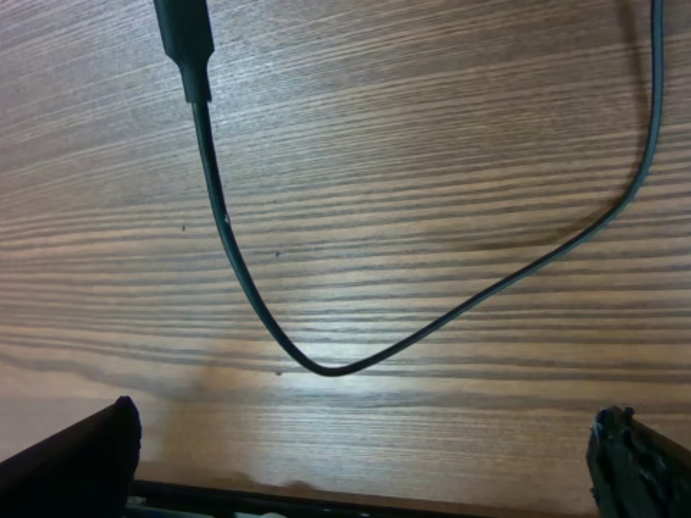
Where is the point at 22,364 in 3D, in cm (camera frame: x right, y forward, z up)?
(-26.6, 39.4, -8.7)

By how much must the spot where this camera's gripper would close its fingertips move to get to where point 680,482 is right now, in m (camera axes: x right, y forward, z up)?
(0.046, -0.028, 0.001)

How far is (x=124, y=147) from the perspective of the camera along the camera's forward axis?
0.931ft

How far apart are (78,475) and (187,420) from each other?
0.977 ft

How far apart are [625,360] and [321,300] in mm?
165

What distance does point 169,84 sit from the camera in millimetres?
260

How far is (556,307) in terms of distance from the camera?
0.761 ft

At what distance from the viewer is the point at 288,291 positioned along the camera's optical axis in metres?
0.282

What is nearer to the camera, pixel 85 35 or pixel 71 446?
pixel 71 446

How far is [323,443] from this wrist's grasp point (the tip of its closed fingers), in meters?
0.240

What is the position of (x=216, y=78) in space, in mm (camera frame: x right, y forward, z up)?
(-68, 249, 96)

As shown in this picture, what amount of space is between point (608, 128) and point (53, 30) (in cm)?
30.1

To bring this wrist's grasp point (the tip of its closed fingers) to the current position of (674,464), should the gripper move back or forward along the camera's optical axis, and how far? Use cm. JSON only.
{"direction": "back", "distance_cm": 2.7}

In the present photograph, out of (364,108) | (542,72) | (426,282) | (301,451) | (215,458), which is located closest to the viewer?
(542,72)

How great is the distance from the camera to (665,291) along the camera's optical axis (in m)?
0.212

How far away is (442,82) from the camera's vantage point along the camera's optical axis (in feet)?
0.700

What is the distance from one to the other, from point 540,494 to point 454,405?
7.8cm

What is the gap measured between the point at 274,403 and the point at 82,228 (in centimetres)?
17.4

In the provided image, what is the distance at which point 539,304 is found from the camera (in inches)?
9.23

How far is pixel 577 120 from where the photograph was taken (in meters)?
0.200

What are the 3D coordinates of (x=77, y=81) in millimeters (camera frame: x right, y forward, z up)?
(-157, 279, 105)

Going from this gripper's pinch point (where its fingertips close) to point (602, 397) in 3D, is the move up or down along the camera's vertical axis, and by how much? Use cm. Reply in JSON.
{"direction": "down", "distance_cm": 3.9}

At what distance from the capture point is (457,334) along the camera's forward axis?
25.5cm

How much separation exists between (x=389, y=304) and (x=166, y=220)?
0.482 feet

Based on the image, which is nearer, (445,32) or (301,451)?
(445,32)

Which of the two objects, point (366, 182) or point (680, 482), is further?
point (366, 182)

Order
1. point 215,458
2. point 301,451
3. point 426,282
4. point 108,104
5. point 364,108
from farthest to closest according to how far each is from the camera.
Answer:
point 215,458 → point 301,451 → point 108,104 → point 426,282 → point 364,108
